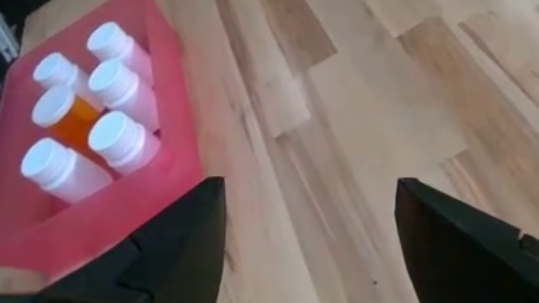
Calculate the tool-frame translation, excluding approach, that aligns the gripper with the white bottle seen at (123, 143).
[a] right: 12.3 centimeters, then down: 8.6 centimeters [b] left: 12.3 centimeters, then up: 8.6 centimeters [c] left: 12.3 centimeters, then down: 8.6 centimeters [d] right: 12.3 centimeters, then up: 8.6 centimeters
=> c
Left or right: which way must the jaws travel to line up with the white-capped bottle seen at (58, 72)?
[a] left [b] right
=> a
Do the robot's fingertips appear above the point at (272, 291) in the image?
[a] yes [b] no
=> a
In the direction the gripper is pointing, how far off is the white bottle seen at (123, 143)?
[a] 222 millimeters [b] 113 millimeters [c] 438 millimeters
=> a
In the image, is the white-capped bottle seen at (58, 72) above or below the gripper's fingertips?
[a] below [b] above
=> b
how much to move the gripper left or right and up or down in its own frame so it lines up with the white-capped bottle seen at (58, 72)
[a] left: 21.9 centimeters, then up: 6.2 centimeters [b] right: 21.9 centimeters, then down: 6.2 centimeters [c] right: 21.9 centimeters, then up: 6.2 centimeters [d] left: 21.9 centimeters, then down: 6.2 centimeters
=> d
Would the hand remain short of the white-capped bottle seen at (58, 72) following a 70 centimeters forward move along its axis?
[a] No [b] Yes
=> a
